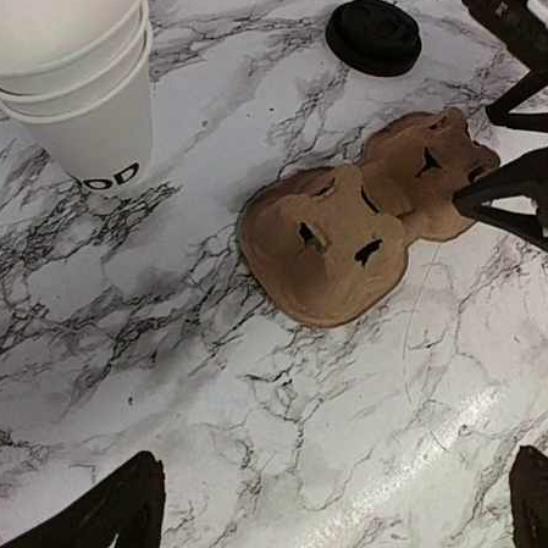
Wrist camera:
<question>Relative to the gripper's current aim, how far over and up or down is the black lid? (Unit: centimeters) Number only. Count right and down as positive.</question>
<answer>(+3.5, -13.2)</answer>
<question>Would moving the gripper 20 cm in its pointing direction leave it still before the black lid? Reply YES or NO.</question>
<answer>YES</answer>
